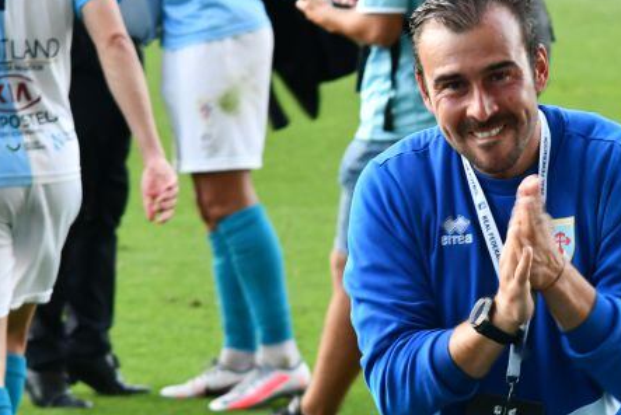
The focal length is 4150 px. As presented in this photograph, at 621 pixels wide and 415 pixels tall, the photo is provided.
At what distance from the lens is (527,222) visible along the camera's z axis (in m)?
5.96

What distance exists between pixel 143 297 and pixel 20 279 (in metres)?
6.47

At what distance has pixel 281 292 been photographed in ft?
47.7

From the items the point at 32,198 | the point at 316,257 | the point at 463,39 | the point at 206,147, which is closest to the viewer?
the point at 463,39

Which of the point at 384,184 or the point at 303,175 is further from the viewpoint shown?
the point at 303,175

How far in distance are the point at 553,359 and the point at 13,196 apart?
435cm

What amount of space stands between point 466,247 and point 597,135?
0.28 metres

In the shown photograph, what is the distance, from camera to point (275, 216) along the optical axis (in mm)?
19803

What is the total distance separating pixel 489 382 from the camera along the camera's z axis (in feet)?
21.5

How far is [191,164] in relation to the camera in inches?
563

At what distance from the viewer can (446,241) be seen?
21.6 ft

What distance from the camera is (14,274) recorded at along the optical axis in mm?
10984

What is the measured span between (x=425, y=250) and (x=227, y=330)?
824 cm

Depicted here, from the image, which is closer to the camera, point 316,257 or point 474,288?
point 474,288

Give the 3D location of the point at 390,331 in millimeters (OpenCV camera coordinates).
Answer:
(126, 195, 6519)

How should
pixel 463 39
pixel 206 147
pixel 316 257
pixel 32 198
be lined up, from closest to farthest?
pixel 463 39 → pixel 32 198 → pixel 206 147 → pixel 316 257

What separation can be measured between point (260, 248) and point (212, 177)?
304mm

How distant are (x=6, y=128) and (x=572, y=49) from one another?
55.3 ft

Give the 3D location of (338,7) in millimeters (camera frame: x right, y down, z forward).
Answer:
(86, -615, 12767)

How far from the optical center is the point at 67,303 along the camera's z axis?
14.8 metres

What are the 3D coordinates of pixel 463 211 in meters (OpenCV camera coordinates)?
(0.24, 0.01, 6.57)

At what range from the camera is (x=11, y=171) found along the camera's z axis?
35.1 feet

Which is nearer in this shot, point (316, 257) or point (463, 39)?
point (463, 39)
